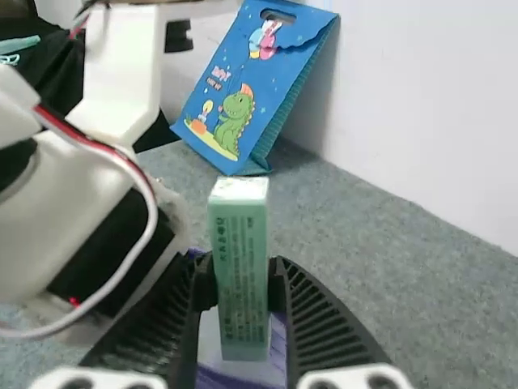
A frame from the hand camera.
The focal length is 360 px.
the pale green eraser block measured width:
1.7 centimeters
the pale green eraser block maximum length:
6.2 centimeters
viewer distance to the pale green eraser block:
10.8 centimeters
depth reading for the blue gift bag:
55.5 centimeters
